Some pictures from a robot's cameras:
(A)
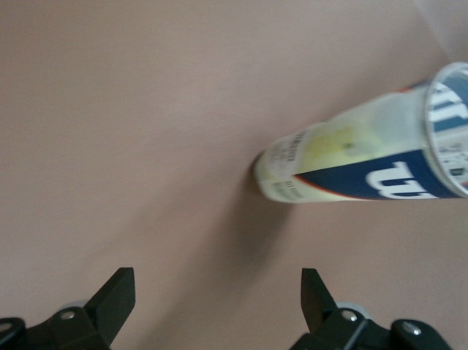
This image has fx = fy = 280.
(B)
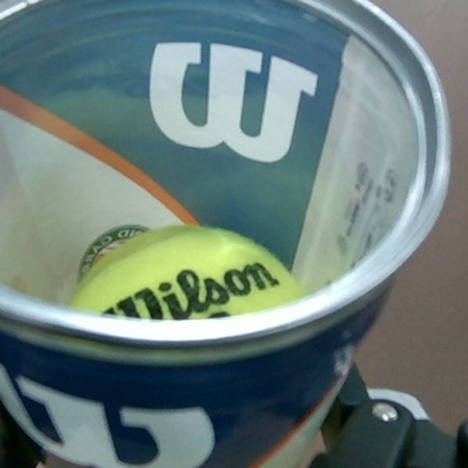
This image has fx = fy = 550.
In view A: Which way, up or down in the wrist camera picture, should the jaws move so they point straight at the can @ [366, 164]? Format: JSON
{"result": "up"}
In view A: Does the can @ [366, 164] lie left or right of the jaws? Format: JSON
{"result": "right"}
